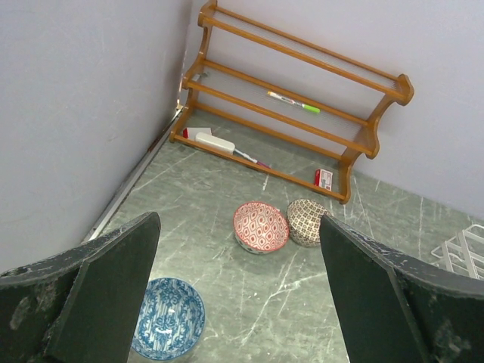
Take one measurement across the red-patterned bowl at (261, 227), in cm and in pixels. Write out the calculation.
Actual size ≈ 11.0 cm
Edge pixels: (235, 231), (286, 222)
Size in pixels = √((286 - 235)² + (231 - 222)²) = 52 px
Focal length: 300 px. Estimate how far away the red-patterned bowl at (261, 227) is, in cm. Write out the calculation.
Distance from the camera = focal length × actual size / size in pixels = 300 × 11.0 / 52 = 63.5 cm
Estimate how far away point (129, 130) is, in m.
0.586
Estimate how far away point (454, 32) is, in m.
0.625
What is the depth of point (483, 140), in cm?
76.3
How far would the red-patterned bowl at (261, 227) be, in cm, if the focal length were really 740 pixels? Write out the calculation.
Distance from the camera = focal length × actual size / size in pixels = 740 × 11.0 / 52 = 156.5 cm
